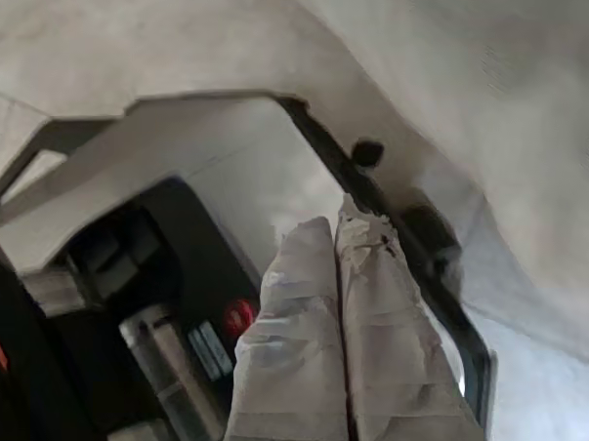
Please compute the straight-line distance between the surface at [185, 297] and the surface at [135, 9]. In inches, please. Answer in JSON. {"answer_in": 20.0}
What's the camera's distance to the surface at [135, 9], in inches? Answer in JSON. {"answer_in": 33.6}
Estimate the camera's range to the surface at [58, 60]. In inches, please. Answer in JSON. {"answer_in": 36.1}
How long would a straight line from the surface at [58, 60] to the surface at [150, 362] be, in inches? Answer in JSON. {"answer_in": 21.6}
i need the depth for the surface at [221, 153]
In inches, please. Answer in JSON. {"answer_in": 19.1}
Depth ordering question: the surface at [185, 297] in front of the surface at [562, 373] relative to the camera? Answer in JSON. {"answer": true}
